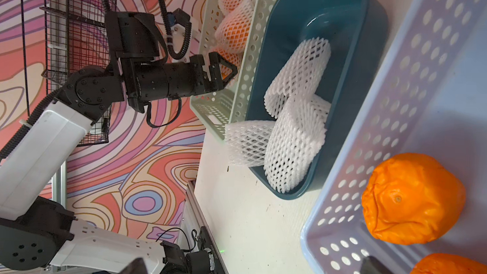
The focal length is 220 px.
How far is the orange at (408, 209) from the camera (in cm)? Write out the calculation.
Actual span ≈ 7.0 cm
Edge pixels: (394, 243), (431, 157)
Span in the image = √((431 - 394)² + (243 - 157)²) = 94 px
Distance from the camera = focal length × actual span / span in the image = 220 × 7.0 / 94 = 16.4 cm
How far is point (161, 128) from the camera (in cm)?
71.8
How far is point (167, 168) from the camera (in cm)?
77.6
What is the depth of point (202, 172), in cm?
71.1
